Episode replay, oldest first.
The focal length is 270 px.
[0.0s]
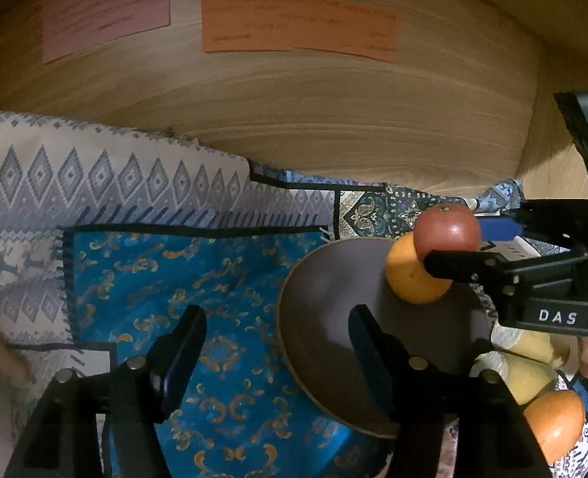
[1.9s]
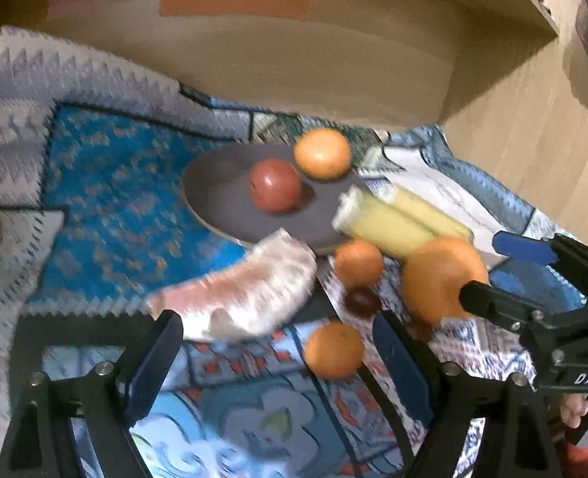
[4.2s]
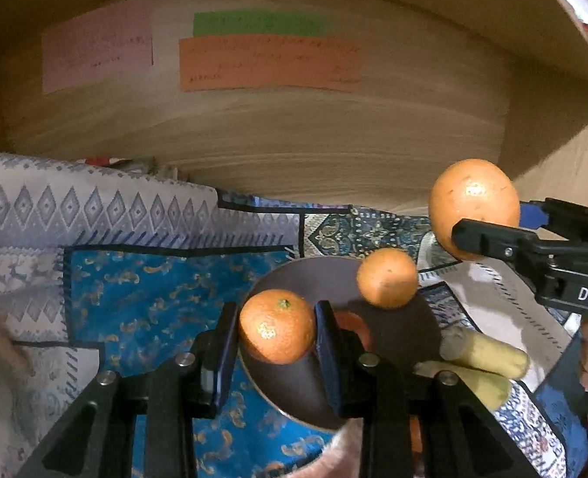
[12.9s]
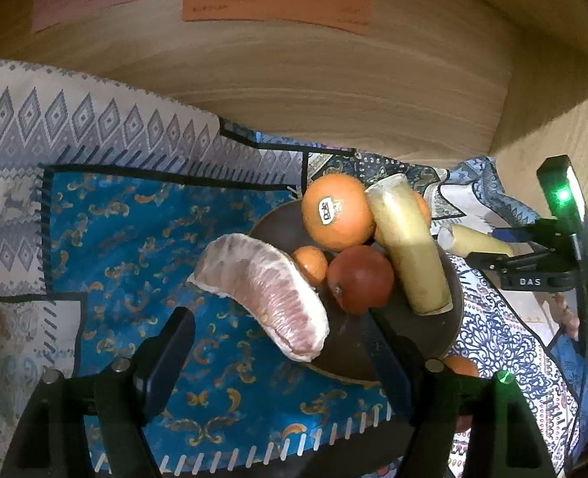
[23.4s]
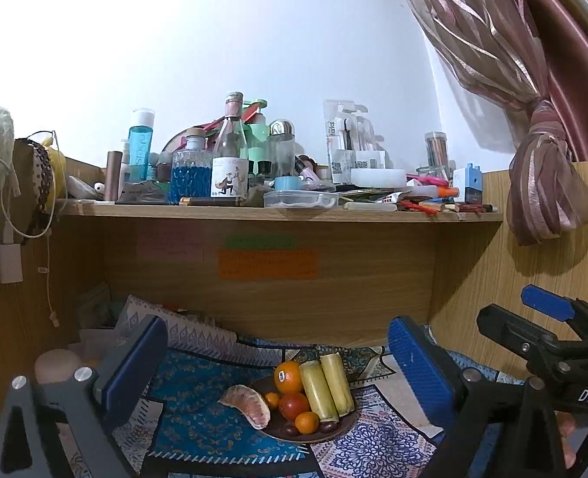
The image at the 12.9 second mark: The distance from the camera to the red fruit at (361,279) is 17.3 centimeters.
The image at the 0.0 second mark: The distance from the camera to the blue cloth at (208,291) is 21.6 centimeters.
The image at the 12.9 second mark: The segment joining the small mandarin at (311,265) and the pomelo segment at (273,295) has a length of 4.1 centimeters.
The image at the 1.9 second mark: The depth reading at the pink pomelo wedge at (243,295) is 14.6 centimeters.
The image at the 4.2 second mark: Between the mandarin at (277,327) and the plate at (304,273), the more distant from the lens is the plate.
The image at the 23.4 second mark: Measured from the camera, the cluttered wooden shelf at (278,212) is 32.0 centimeters away.
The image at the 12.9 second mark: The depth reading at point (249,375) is 15.5 centimeters.
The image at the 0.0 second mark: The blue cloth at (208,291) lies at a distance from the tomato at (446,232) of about 18.6 centimeters.
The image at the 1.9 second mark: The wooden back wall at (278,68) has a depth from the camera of 33.2 centimeters.
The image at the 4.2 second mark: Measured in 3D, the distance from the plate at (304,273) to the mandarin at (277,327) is 18.9 centimeters.
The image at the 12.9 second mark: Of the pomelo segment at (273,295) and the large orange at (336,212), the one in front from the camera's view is the pomelo segment.
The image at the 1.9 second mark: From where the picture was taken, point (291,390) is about 12.9 centimeters away.
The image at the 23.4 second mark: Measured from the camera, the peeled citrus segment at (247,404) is 35.3 centimeters away.
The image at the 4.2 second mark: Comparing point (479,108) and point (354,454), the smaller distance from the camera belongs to point (354,454).
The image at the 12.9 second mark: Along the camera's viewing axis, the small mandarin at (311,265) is 18.6 centimeters out.
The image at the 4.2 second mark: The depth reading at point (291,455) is 14.7 centimeters.
